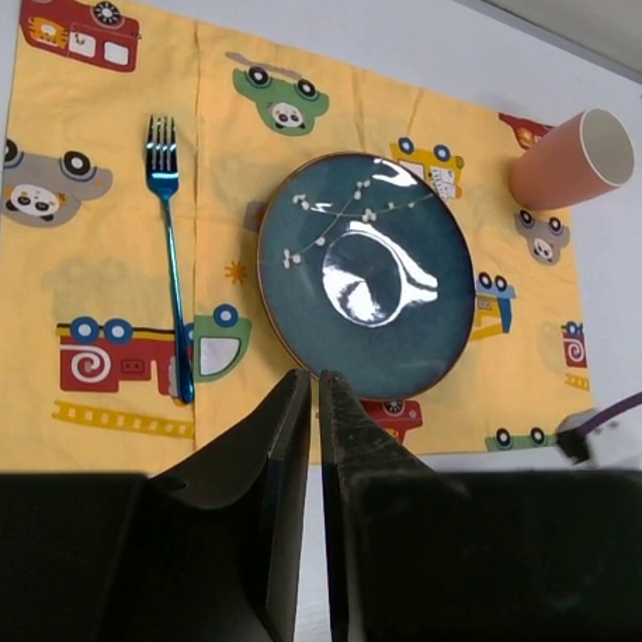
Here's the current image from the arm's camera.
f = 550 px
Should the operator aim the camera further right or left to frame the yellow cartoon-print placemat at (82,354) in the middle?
left

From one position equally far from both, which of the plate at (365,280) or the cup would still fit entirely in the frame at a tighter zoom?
the cup

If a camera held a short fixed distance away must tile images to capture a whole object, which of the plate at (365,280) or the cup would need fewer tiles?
the cup

